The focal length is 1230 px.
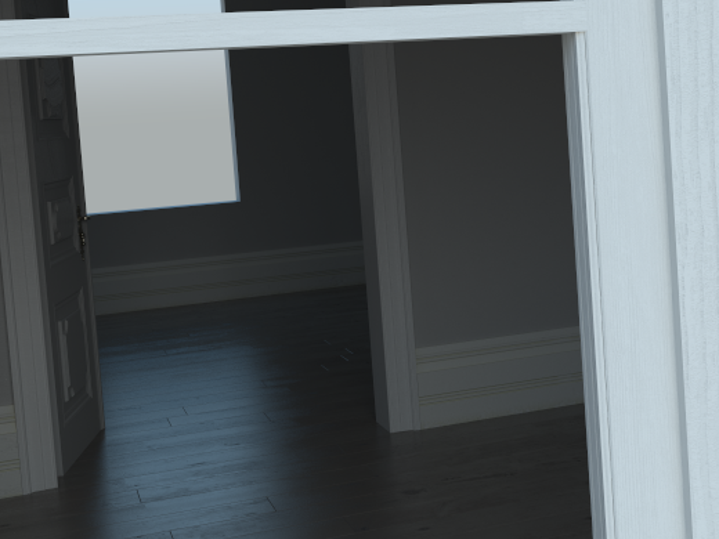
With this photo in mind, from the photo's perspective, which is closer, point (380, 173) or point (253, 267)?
point (380, 173)

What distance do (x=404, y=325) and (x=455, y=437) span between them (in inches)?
21.0

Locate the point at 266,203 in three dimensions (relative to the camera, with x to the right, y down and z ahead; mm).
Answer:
(-742, -532, 9974)

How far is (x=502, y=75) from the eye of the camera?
5.45m

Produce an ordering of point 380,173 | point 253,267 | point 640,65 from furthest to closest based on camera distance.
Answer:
point 253,267, point 380,173, point 640,65

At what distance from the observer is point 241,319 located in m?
8.89

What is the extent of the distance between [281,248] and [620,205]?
938cm

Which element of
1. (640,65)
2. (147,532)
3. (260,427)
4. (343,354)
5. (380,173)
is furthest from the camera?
(343,354)

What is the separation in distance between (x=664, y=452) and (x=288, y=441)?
4.84m

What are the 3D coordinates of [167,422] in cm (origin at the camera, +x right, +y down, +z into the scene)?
(-90, 72, 605)

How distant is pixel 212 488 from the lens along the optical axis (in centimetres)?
490

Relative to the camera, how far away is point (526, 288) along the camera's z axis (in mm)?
5585

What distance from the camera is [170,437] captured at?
5753 millimetres

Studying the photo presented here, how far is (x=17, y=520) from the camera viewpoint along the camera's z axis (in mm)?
4747

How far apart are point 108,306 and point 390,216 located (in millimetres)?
4824

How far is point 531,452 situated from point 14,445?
2.04 m

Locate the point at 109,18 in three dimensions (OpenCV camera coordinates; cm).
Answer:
(-12, -12, 61)

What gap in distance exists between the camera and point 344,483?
15.8 feet

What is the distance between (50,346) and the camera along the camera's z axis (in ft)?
17.1

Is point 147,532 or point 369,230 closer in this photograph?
point 147,532

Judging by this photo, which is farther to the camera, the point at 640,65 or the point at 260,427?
the point at 260,427

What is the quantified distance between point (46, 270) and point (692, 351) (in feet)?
15.5

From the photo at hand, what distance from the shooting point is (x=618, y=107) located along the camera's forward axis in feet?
2.25
